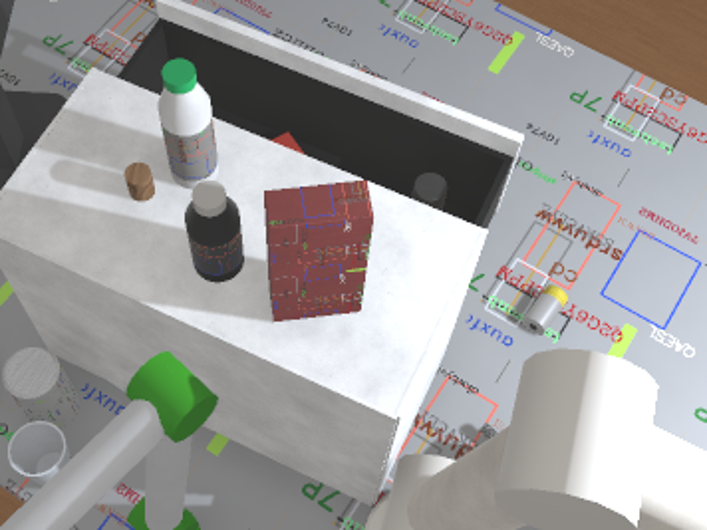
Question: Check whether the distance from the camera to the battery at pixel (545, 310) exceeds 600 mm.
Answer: yep

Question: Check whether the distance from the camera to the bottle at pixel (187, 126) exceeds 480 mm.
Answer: yep

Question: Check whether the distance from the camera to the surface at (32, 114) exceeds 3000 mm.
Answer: nope

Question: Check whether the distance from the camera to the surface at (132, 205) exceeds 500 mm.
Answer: yep

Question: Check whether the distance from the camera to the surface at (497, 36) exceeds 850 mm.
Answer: yep

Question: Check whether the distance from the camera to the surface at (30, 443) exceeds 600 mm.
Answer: yep

